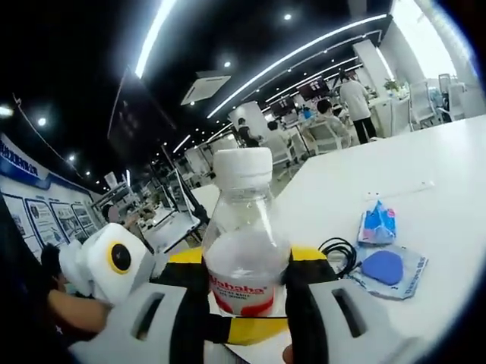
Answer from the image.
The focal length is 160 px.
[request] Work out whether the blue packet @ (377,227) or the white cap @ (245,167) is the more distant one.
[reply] The blue packet
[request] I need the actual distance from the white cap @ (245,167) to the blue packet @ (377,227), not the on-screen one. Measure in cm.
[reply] 37.5cm
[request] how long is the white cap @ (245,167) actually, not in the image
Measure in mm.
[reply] 30mm
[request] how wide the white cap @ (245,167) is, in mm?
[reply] 19mm
